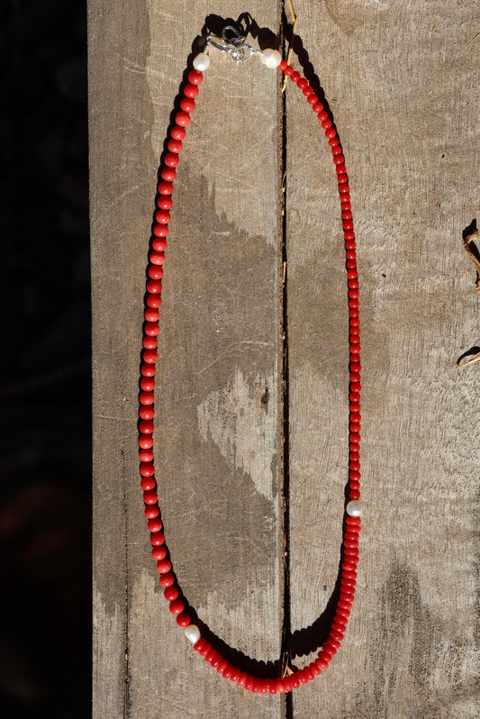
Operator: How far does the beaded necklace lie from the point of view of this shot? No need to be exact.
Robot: 19 cm
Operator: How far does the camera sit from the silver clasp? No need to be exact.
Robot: 18 cm
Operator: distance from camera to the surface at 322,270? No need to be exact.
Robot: 20 cm
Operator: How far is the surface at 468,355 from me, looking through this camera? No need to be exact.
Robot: 20 cm
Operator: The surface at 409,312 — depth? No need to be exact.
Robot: 20 cm
